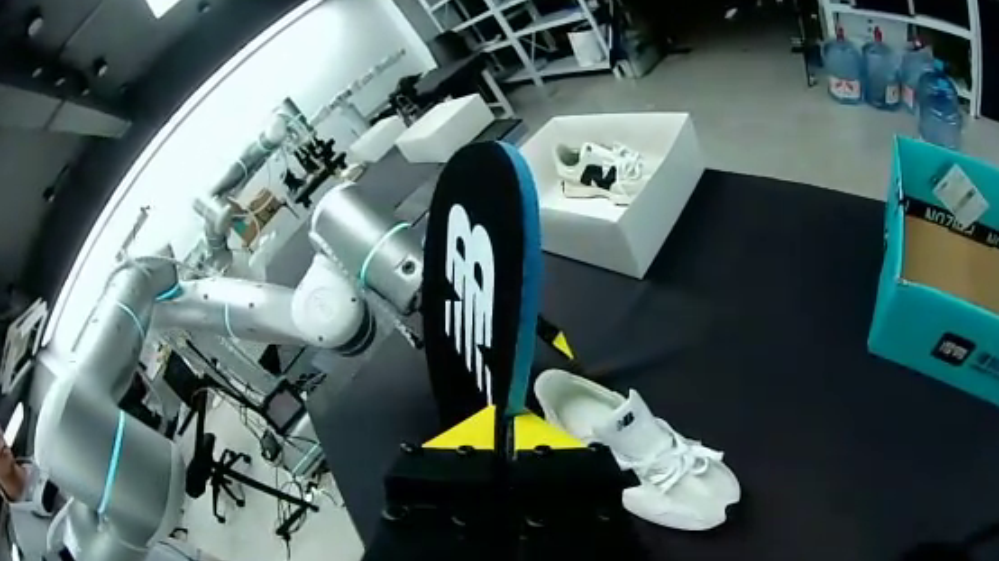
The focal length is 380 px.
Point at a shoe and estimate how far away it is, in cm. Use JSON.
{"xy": [594, 168], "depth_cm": 76.9}
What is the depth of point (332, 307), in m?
0.43
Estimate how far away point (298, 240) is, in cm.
200.6
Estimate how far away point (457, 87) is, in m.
3.33
